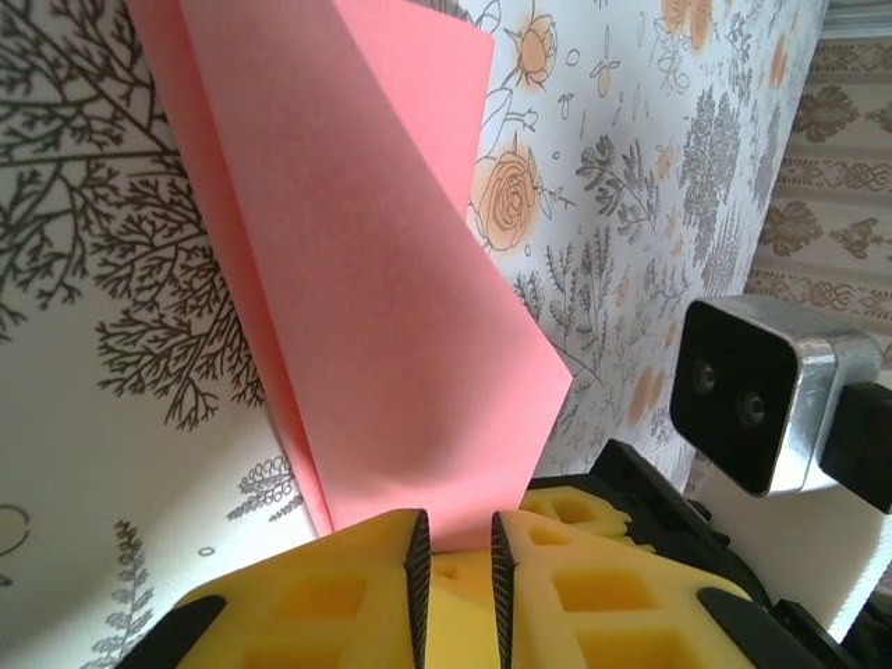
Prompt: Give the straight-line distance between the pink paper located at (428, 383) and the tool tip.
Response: 2.7 cm.

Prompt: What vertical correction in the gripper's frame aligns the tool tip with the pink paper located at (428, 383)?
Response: Up by 2.4 cm.

